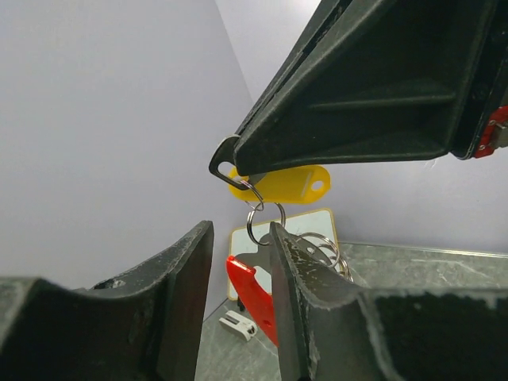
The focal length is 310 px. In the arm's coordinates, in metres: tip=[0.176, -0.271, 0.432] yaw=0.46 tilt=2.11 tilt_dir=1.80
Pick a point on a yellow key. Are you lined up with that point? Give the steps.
Yellow key: pixel (304, 184)
Spot straight below the gripper: (255, 231)
Offset right in the picture ≈ 0.029 m
Offset up in the picture ≈ 0.005 m
Picture right, in the arm's axes = (cos(yaw), sin(yaw)) = (cos(0.46), sin(0.46)) = (0.896, 0.444)
Picture up, in the arm's axes = (-sin(yaw), cos(yaw)) = (-0.444, 0.896)
Move = offset right × picture right + offset up × picture up = 0.029 × (0.896, 0.444) + 0.005 × (-0.444, 0.896) = (0.024, 0.017) m
New position = tip + move = (0.176, -0.271) + (0.024, 0.017) = (0.200, -0.254) m
Length of the move = √(0.024² + 0.017²) = 0.029 m
Lined up (within 0.02 m)? 0.029 ≥ 0.02, so no
